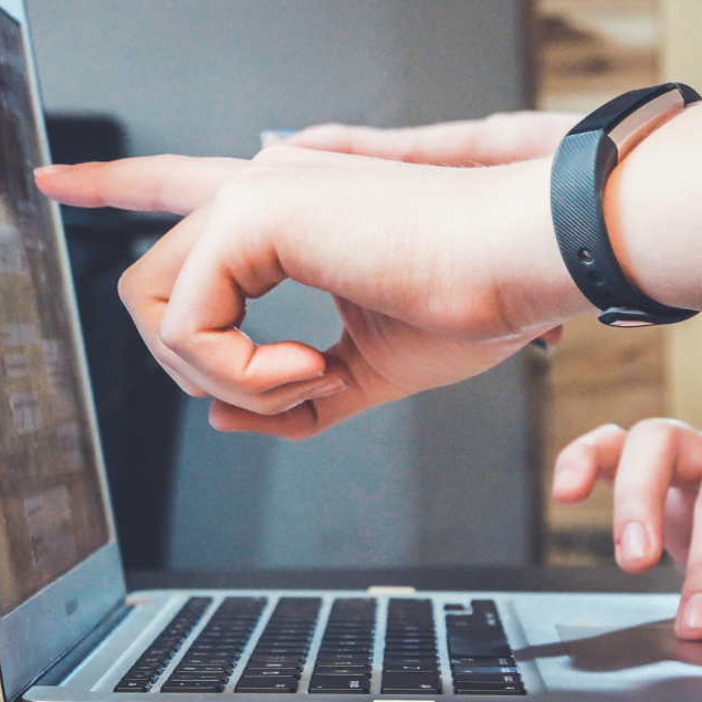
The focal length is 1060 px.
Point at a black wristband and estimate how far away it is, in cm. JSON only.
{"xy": [587, 199], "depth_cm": 24.7}
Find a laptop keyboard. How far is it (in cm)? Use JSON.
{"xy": [332, 651], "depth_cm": 27.4}
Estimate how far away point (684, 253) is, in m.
0.243
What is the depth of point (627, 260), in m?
0.252
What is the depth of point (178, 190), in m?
0.291
